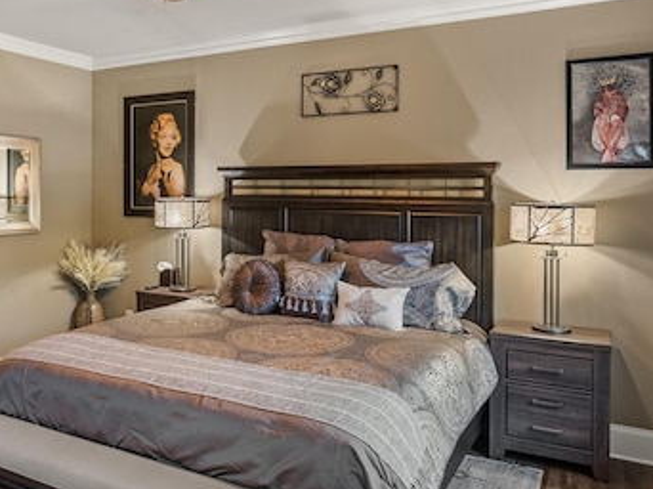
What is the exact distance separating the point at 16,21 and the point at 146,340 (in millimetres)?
2680

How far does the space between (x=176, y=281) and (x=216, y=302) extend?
3.47 ft

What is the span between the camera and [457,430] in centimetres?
297

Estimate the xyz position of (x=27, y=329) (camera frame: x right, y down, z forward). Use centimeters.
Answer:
(-252, 72, 492)

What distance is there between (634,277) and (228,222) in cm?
274

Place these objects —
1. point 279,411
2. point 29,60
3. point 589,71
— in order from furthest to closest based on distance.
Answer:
point 29,60
point 589,71
point 279,411

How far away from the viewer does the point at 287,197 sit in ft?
15.1

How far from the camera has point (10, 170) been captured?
4631 millimetres

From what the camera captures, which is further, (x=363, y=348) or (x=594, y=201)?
(x=594, y=201)

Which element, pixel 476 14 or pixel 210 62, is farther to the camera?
pixel 210 62

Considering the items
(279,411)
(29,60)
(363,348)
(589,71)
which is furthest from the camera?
(29,60)

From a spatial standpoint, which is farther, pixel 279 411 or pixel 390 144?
pixel 390 144

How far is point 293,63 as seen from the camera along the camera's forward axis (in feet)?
15.1

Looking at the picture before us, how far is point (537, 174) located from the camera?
3968mm

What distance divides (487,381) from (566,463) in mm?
702

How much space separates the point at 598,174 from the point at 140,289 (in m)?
3.52

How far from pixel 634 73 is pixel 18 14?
12.9 ft

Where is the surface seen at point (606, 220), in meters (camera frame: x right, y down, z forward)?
(1.61, -0.16, 3.85)

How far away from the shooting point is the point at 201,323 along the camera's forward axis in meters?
3.54

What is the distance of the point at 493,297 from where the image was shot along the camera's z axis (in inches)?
160

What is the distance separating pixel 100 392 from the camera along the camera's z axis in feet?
8.18

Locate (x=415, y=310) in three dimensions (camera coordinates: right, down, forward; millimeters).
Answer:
(489, 369, 3679)

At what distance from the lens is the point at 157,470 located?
2.28 meters
